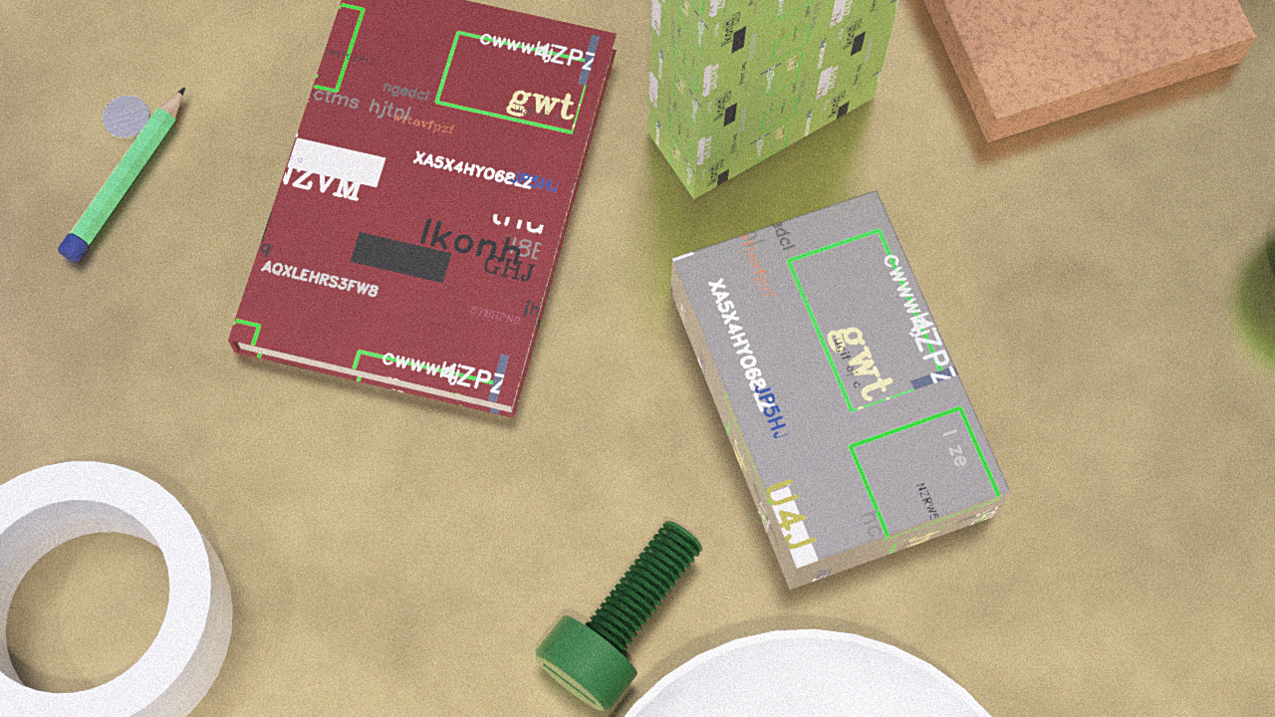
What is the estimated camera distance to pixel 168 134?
0.906 m

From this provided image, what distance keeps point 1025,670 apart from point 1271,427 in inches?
5.96

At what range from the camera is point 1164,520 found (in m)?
0.850

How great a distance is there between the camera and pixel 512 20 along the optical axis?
908 millimetres

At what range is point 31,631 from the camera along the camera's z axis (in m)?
0.829

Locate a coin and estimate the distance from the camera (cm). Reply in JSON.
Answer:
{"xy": [126, 117], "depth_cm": 90.6}

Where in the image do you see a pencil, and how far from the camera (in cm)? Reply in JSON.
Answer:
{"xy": [121, 179], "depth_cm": 88.7}

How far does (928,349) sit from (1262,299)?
0.160 m

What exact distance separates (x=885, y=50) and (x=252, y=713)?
380 mm

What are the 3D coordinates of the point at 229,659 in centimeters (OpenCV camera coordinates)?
(-16.4, 12.1, 82.6)

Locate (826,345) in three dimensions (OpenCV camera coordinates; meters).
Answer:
(0.077, -0.005, 0.834)

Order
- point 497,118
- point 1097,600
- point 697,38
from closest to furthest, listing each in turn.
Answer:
point 697,38
point 1097,600
point 497,118

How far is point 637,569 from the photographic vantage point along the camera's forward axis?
2.671ft

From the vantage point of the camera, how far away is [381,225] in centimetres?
87.4

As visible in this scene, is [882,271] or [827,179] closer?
[882,271]

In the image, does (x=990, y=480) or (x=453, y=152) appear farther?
(x=453, y=152)

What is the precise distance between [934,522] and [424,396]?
21.9cm

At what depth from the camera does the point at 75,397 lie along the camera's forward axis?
0.863 metres

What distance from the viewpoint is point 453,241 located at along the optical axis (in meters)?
0.872
